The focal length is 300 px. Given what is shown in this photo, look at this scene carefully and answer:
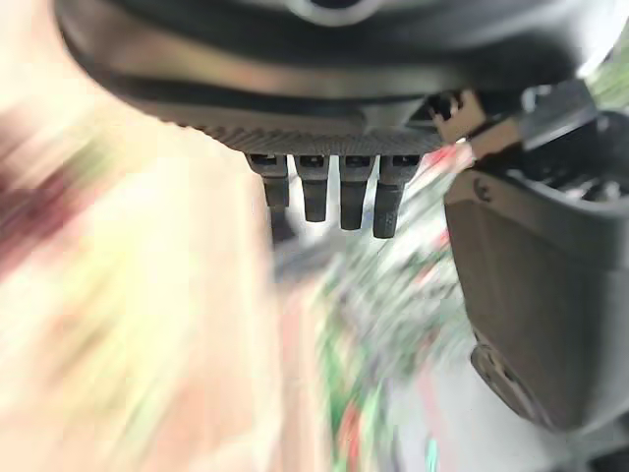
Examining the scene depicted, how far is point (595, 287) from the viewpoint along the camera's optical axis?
5.5cm

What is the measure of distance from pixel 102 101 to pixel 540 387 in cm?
49.6

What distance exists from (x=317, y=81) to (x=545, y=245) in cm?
5.2

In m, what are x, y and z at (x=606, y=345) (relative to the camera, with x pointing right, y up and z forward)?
(0.056, -0.020, 0.061)

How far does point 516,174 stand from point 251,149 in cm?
6.6

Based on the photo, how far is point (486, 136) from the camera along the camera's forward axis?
0.060 metres

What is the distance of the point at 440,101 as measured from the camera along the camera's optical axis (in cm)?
5.7

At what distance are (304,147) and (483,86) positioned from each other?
0.146ft

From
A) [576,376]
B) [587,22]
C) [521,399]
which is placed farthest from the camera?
[521,399]

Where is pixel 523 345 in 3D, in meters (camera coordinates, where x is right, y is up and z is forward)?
(0.049, -0.025, 0.076)

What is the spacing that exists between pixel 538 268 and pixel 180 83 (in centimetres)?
7.7

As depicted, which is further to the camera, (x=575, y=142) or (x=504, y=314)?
(x=504, y=314)

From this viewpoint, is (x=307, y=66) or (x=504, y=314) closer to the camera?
(x=307, y=66)

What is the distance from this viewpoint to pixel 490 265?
0.073 meters

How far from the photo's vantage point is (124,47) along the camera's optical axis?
0.154ft

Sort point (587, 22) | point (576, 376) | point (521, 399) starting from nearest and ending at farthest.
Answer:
1. point (587, 22)
2. point (576, 376)
3. point (521, 399)

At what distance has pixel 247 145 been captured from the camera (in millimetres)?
80

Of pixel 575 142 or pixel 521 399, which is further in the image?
pixel 521 399

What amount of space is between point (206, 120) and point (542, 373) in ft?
0.321

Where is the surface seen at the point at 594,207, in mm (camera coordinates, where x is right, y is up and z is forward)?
(45, 6, 51)

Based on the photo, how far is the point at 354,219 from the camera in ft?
0.530

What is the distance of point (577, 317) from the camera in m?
0.061

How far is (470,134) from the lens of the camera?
0.200ft
